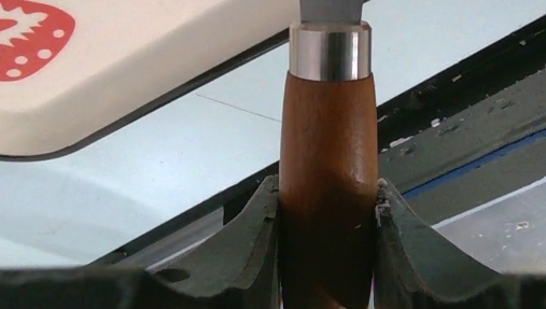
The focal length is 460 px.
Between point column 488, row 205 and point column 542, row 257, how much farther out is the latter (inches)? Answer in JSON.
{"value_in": 4.1}
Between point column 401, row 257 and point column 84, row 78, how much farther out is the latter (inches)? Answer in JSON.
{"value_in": 5.3}
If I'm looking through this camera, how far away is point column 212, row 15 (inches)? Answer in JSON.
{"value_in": 7.7}
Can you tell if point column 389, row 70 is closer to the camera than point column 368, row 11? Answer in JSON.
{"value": false}
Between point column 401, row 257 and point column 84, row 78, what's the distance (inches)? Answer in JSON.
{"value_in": 7.2}
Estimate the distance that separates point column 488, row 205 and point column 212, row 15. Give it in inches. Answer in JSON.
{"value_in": 10.5}
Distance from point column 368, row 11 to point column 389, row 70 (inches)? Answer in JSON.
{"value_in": 1.6}
